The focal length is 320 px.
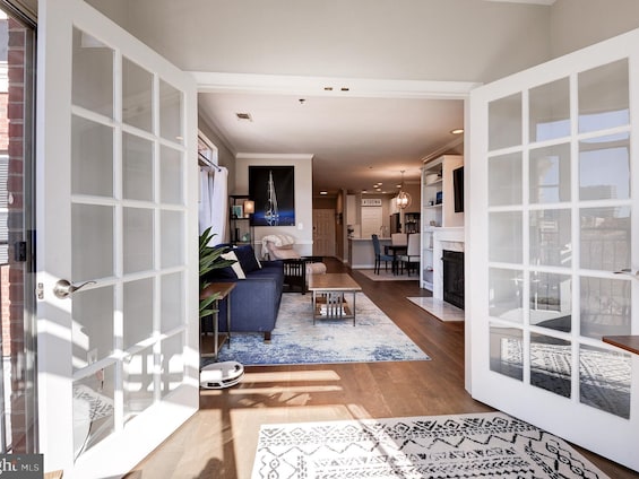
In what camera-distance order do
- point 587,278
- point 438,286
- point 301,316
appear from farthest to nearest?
point 438,286 > point 301,316 > point 587,278

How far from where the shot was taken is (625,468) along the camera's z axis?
1494 millimetres

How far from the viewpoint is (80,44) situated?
4.51 feet

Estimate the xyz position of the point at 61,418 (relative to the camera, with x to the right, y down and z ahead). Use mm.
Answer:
(-988, 689, 1265)

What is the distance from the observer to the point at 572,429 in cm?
167

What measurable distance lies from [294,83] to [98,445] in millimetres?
2202

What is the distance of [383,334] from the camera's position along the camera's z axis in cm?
354

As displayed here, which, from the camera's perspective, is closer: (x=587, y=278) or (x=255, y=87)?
(x=587, y=278)

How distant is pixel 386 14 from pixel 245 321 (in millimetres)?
2862

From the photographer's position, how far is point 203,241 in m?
2.46

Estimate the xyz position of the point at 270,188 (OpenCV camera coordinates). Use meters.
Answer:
(-0.96, -1.03, 6.46)

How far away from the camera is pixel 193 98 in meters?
2.06

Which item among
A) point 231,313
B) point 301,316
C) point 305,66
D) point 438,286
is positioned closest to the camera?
point 305,66

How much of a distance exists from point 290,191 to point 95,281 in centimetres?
520

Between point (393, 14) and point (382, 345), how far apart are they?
9.11ft

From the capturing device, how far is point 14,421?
1.40 metres

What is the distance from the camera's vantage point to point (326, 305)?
4.17 m

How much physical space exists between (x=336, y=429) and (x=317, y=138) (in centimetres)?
444

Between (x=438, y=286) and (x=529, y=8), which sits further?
(x=438, y=286)

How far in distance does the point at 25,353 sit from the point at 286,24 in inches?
87.7

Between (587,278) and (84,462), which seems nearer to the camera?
(84,462)

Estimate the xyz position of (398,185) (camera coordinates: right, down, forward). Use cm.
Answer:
(255, -172, 1028)

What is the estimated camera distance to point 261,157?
6.47 m
